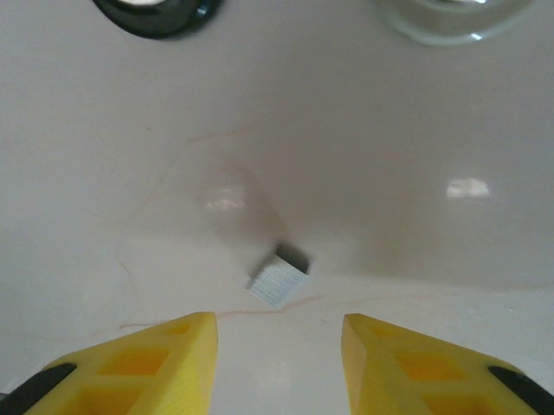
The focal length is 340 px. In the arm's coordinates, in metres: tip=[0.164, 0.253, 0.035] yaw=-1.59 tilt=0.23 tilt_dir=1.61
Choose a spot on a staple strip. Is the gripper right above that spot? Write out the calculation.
Staple strip: pixel (279, 280)
Where the gripper would land: (295, 277)
Error right in the image: about -0.005 m
Error up in the image: about -0.002 m
Image right, in the arm's axes = (cos(yaw), sin(yaw)) = (cos(-1.59), sin(-1.59)) = (-0.019, -1.000)
Image up, in the arm's axes = (-sin(yaw), cos(yaw)) = (1.000, -0.019)
Move = error right * image right + error up * image up = -0.005 * (-0.019, -1.000) + (-0.002) * (1.000, -0.019) = (-0.002, 0.005) m
New position = tip + move = (0.164, 0.253) + (-0.002, 0.005) = (0.162, 0.258) m
Distance to move = sqrt((-0.002)^2 + 0.005^2) = 0.005 m
Lined up (within 0.02 m)? 0.005 < 0.02, so yes
